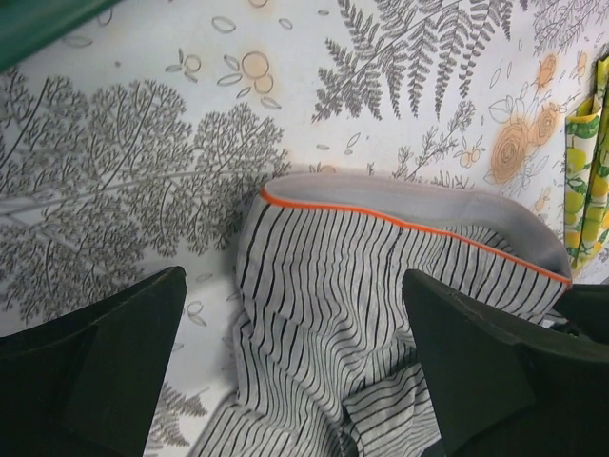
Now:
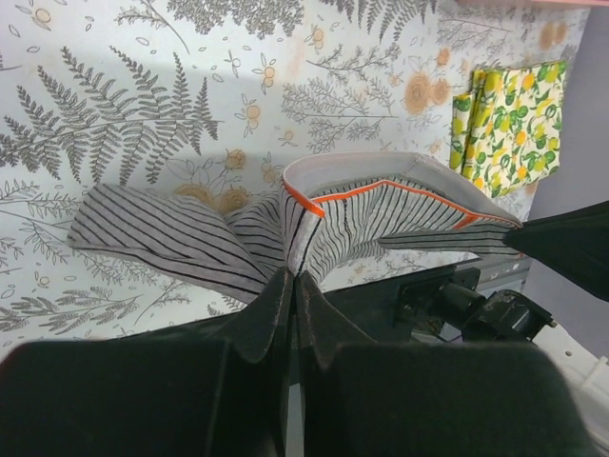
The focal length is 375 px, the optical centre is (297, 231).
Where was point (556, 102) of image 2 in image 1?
out of view
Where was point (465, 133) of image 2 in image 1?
[590, 165]
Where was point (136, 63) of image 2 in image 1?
hidden
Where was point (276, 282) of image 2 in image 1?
on the gripper
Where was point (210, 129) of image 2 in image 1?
[191, 408]
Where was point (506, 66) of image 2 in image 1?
out of view
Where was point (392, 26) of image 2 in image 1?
[455, 77]
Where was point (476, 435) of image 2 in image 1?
on the gripper
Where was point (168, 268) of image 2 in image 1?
out of view
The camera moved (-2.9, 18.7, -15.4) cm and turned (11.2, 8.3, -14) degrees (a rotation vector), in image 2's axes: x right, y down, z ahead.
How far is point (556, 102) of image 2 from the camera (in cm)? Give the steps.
Same point in image 1: out of view, so can't triangulate
Depth by eye ~ 54.1 cm
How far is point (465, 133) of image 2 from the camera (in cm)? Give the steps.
Same point in image 1: (590, 165)
Lens distortion: small
Without the rotation = (590, 165) rotated by (-11.2, -8.3, 14) degrees = (510, 301)
Disparity in y = 301 - 133 = 168 px
Pixels from centre = 301 - 231 = 70 px
Depth = (focal length * move down - pixels from centre * move ahead) / disparity = (375 * 18.7 - 70 * (-15.4)) / 168 = (7012.5 - (-1078)) / 168 = 8090.5 / 168 = 48.2 cm
